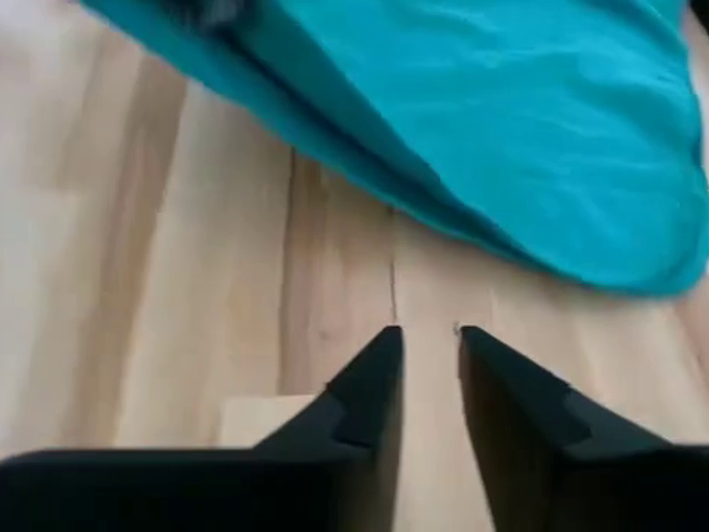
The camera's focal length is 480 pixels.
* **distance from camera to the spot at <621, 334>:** 24.2 cm
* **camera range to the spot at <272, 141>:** 29.5 cm
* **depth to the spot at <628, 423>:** 6.2 cm
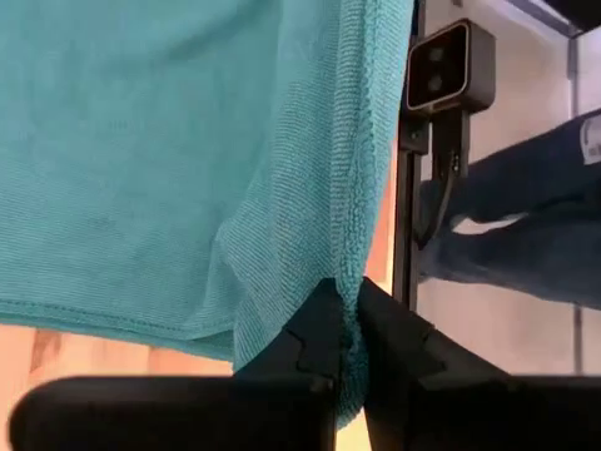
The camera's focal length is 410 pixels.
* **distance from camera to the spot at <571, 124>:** 77.0 cm
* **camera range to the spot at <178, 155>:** 19.2 cm
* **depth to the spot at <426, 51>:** 25.1 cm
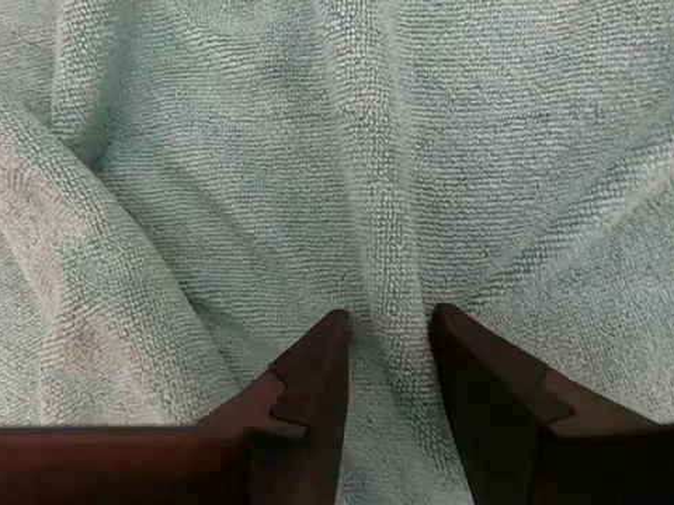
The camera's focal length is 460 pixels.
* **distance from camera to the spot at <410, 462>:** 10.6 cm
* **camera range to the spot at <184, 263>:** 11.5 cm
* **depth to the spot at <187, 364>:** 10.3 cm
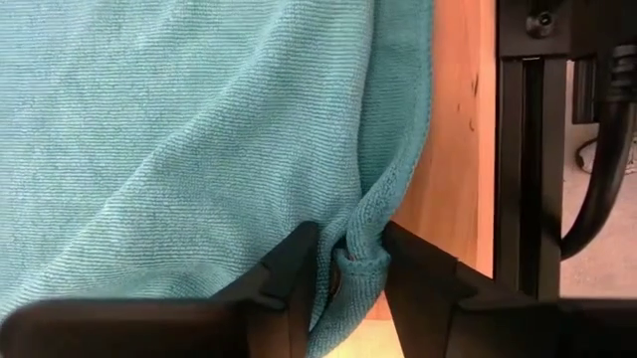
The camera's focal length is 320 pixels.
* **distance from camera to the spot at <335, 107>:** 9.4 cm
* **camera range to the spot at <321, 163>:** 9.6 cm
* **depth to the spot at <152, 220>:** 10.1 cm
